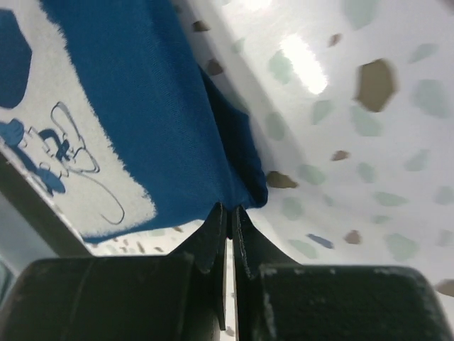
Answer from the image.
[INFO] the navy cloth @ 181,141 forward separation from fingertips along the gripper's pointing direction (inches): 1.2
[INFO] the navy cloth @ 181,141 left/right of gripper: left
